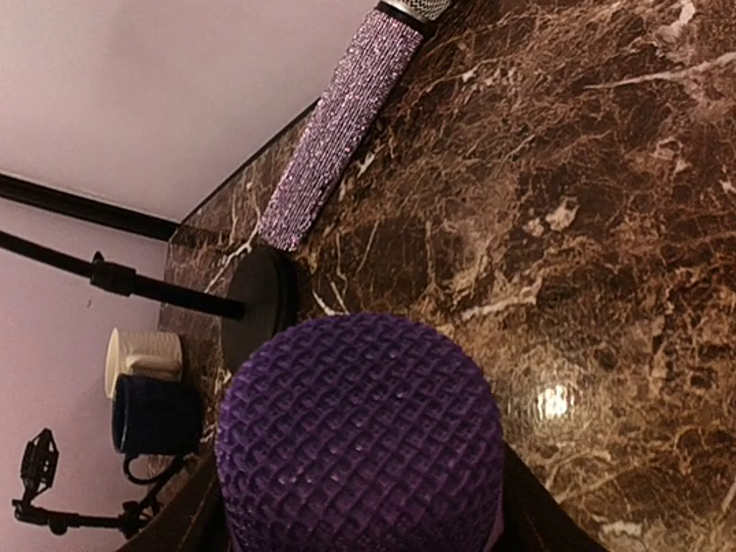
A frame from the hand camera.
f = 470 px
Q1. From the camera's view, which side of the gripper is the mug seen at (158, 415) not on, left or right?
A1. right

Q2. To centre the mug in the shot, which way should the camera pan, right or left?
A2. left

